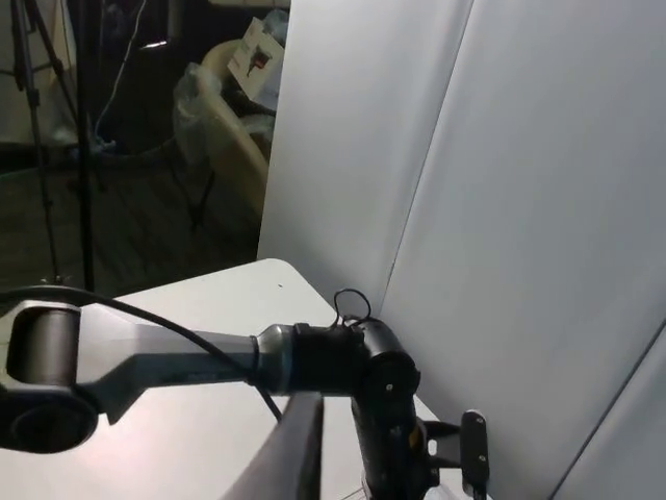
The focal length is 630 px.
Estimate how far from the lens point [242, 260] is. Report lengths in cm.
252.0 centimeters
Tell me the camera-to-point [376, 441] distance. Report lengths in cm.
53.3 centimeters
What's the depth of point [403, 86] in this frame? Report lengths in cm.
91.5 centimeters
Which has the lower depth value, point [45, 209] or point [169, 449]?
point [169, 449]
